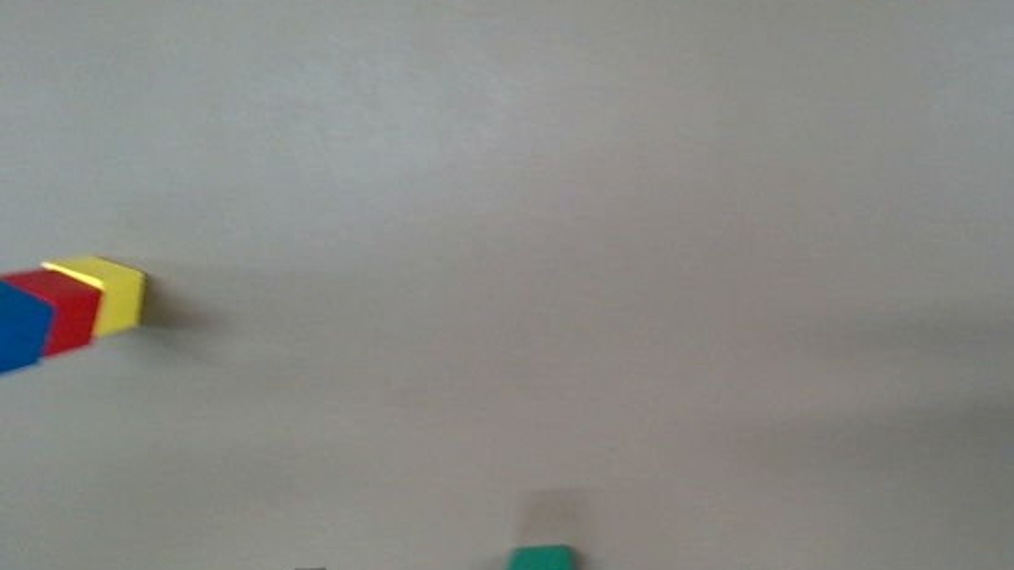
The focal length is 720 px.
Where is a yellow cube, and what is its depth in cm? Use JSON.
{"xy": [120, 283], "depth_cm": 58.4}
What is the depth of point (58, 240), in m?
0.612
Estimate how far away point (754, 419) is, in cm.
57.9
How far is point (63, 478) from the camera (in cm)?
66.7
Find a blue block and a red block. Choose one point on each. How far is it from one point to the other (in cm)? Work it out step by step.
Blue block: at (26, 316), depth ≈ 49.7 cm
Red block: at (76, 301), depth ≈ 53.9 cm
Gap across the image ≈ 1.3 cm
Depth gap = 53.9 - 49.7 = 4.2 cm
Straight-line distance = √(gap across the image² + depth gap²) = √(1.3² + 4.2²) = 4.4 cm
